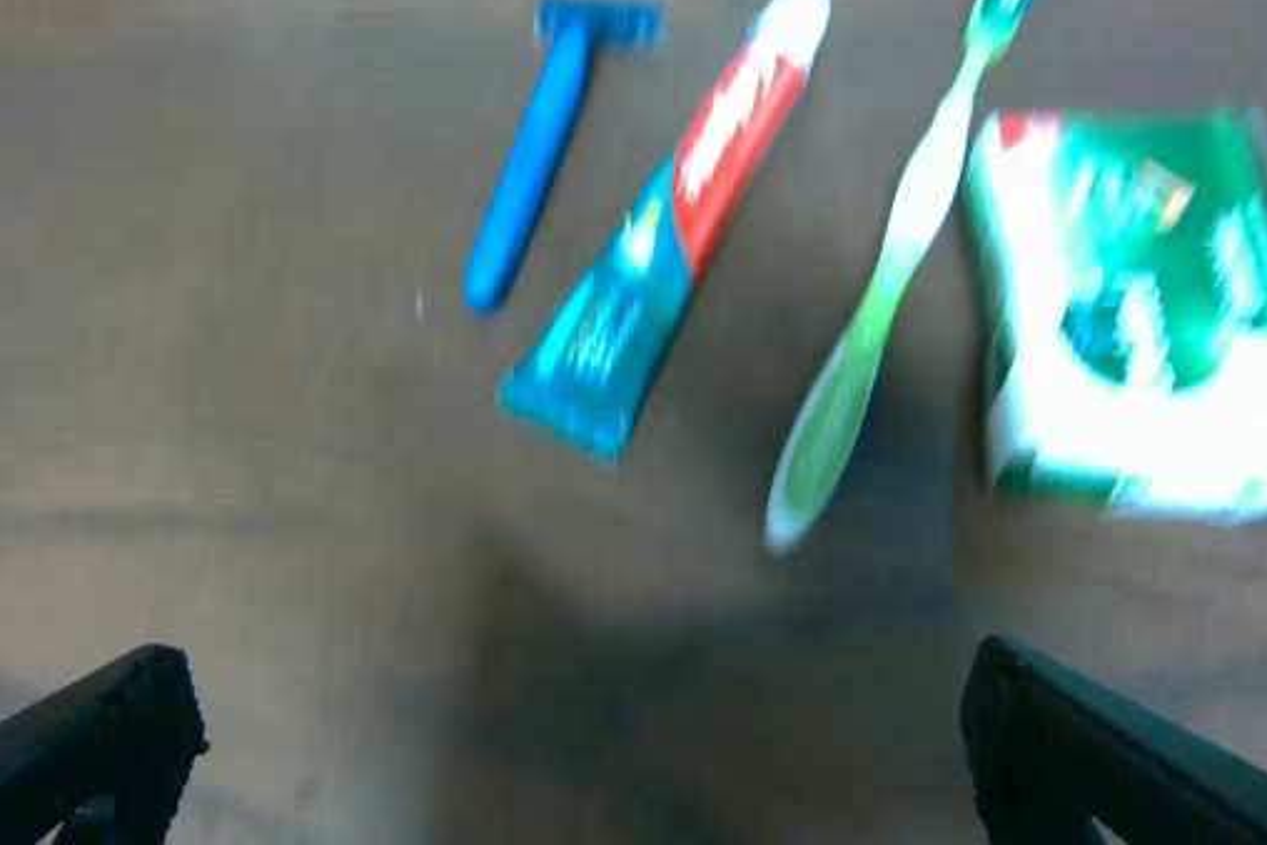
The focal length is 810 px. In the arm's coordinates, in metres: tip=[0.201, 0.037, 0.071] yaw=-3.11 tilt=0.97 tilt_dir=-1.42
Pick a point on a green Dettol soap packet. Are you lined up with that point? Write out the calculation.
Green Dettol soap packet: at (1165, 385)
Going straight down, the gripper lands at: (622, 750)
Gap right in the image ≈ 0.108 m
Gap up in the image ≈ 0.059 m
Image right, in the arm's axes = (cos(yaw), sin(yaw)) = (cos(-3.11), sin(-3.11)) = (-1.000, -0.032)
Image up, in the arm's axes = (-sin(yaw), cos(yaw)) = (0.032, -1.000)
Move = gap right × image right + gap up × image up = 0.108 × (-1.000, -0.032) + 0.059 × (0.032, -1.000) = (-0.106, -0.062) m
Target = tip + move = (0.201, 0.037) + (-0.106, -0.062) = (0.095, -0.025) m
Length of the move = √((-0.106)² + (-0.062)²) = 0.123 m
Lined up (within 0.02 m)? 0.123 ≥ 0.02, so no
